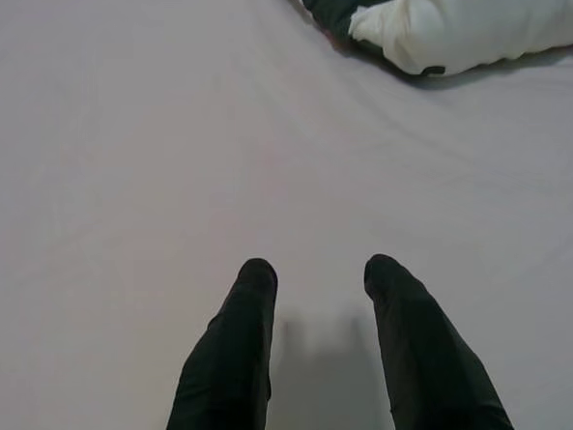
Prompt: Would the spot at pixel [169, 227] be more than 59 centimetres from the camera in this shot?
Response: No.

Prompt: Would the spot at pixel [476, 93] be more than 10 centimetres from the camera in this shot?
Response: Yes.

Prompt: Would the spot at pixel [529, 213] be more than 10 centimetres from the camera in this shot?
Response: Yes.

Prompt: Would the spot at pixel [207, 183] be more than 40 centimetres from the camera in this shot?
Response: No.

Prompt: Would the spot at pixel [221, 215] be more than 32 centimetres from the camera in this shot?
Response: No.

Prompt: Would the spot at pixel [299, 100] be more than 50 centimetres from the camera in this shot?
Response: No.

